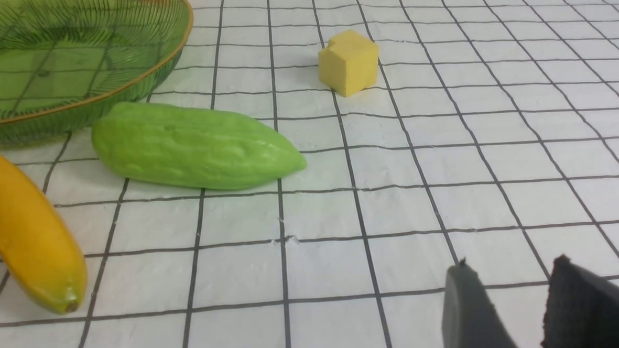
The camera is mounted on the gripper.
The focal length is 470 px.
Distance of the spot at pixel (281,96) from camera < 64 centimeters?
yes
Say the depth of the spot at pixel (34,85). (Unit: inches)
15.3 inches
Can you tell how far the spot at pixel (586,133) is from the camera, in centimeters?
35.5 centimeters
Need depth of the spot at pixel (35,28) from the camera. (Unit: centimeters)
44.8 centimeters
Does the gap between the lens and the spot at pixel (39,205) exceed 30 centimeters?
no
